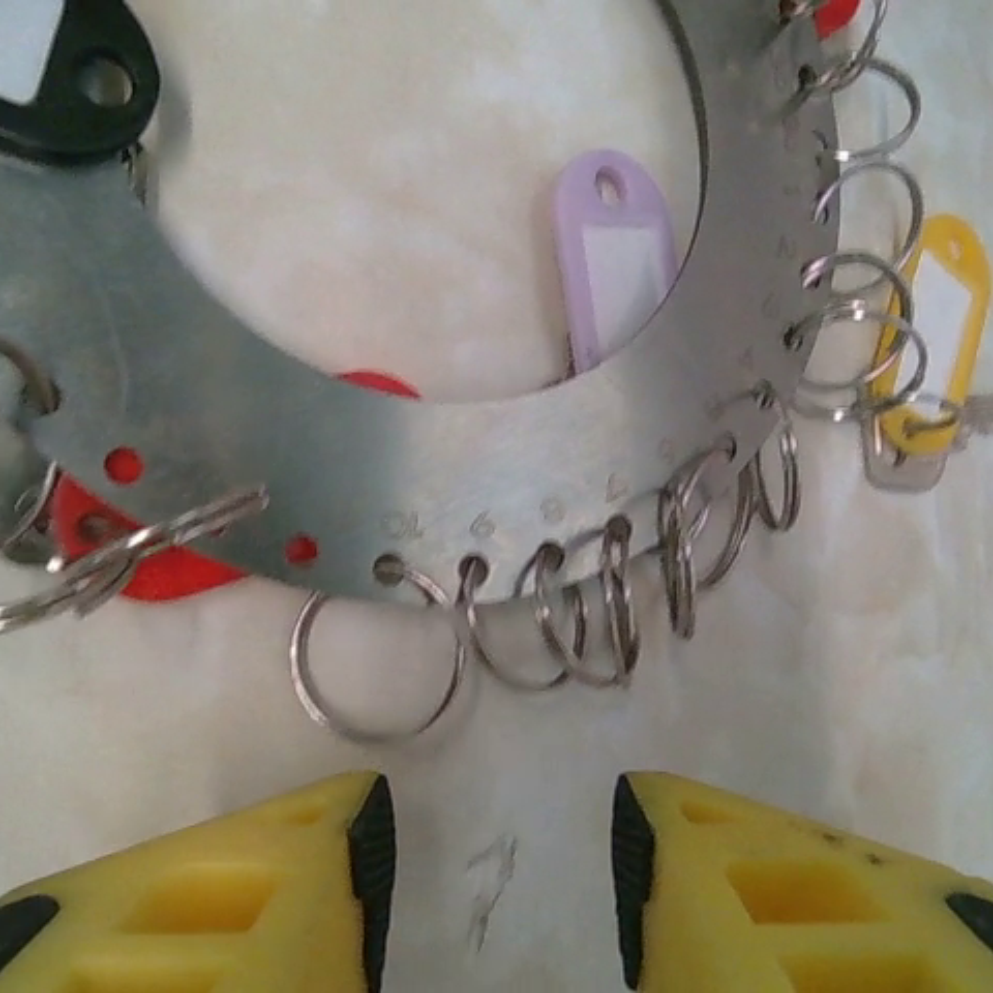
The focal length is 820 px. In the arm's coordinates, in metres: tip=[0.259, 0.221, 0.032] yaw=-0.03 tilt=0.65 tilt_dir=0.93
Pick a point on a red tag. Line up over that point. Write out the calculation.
Red tag: pixel (176, 574)
Going straight down, the gripper lands at: (440, 767)
Error right in the picture ≈ -0.035 m
Error up in the picture ≈ 0.028 m
Picture right, in the arm's axes = (cos(yaw), sin(yaw)) = (cos(-0.03), sin(-0.03)) = (1.000, -0.030)
Picture up, in the arm's axes = (-sin(yaw), cos(yaw)) = (0.030, 1.000)
Move = error right * picture right + error up * picture up = -0.035 * (1.000, -0.030) + 0.028 * (0.030, 1.000) = (-0.034, 0.029) m
Goal = tip + move = (0.259, 0.221) + (-0.034, 0.029) = (0.225, 0.250) m
Length of the move = sqrt((-0.034)^2 + 0.029^2) = 0.045 m
Lined up before the move (within 0.02 m)? 0.045 >= 0.02, so no
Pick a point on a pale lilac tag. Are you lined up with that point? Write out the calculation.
Pale lilac tag: pixel (613, 218)
Going straight down, the gripper lands at: (440, 767)
Error right in the picture ≈ 0.026 m
Error up in the picture ≈ 0.082 m
Picture right, in the arm's axes = (cos(yaw), sin(yaw)) = (cos(-0.03), sin(-0.03)) = (1.000, -0.030)
Picture up, in the arm's axes = (-sin(yaw), cos(yaw)) = (0.030, 1.000)
Move = error right * picture right + error up * picture up = 0.026 * (1.000, -0.030) + 0.082 * (0.030, 1.000) = (0.028, 0.081) m
Goal = tip + move = (0.259, 0.221) + (0.028, 0.081) = (0.287, 0.302) m
Length of the move = sqrt(0.028^2 + 0.081^2) = 0.086 m
Lined up (within 0.02 m)? 0.086 >= 0.02, so no
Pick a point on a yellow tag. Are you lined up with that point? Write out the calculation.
Yellow tag: pixel (948, 274)
Going straight down, the gripper lands at: (440, 767)
Error right in the picture ≈ 0.101 m
Error up in the picture ≈ 0.083 m
Picture right, in the arm's axes = (cos(yaw), sin(yaw)) = (cos(-0.03), sin(-0.03)) = (1.000, -0.030)
Picture up, in the arm's axes = (-sin(yaw), cos(yaw)) = (0.030, 1.000)
Move = error right * picture right + error up * picture up = 0.101 * (1.000, -0.030) + 0.083 * (0.030, 1.000) = (0.103, 0.080) m
Goal = tip + move = (0.259, 0.221) + (0.103, 0.080) = (0.362, 0.301) m
Length of the move = sqrt(0.103^2 + 0.080^2) = 0.130 m
Lined up (within 0.02 m)? 0.130 >= 0.02, so no
